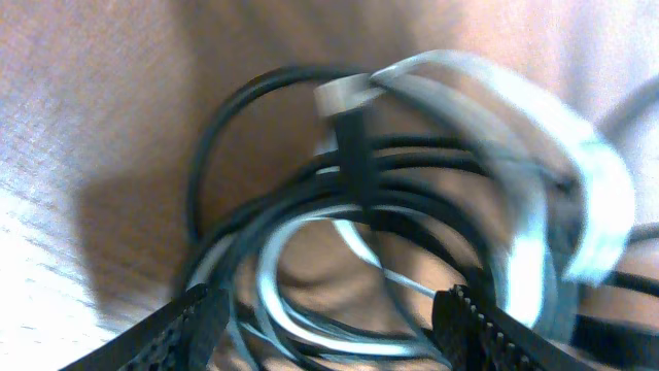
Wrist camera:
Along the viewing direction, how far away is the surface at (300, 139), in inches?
The camera is 5.2 in from the surface at (300, 139).

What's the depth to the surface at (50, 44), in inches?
3.5 in from the camera.

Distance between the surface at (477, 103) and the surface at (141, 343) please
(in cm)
Close to 19.0 cm.

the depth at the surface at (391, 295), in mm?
Close to 171 mm.

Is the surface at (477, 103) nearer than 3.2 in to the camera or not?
nope

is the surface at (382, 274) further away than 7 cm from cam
yep

